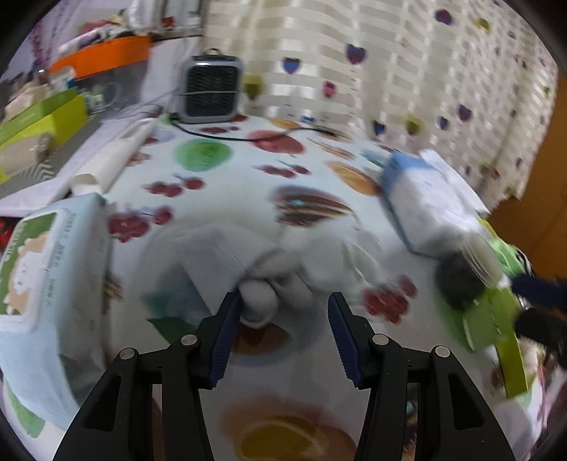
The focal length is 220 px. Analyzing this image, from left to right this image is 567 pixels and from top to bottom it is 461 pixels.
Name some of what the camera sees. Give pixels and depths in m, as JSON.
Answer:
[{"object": "white sock-like cloth", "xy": [291, 266], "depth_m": 0.120}]

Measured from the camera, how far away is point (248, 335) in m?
0.13

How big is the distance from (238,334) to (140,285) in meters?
0.08

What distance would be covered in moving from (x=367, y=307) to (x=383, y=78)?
60.0 centimetres

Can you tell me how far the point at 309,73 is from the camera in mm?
417

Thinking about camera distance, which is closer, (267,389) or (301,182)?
(267,389)

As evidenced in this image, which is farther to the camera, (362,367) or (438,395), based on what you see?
(362,367)

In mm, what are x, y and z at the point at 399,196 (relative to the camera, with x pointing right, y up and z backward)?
(143, 54, -236)

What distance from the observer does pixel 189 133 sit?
310 mm

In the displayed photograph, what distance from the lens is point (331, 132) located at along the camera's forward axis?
423 millimetres

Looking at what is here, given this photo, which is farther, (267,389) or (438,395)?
(267,389)

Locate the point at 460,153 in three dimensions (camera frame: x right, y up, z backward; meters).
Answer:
(0.691, 0.339, -0.589)

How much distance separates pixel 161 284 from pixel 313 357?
0.12 metres

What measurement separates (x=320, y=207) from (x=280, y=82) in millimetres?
400

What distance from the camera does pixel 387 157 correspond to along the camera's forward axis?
0.40m

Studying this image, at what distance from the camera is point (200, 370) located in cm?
6.2

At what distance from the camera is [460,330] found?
6.18 inches

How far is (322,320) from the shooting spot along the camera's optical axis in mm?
148
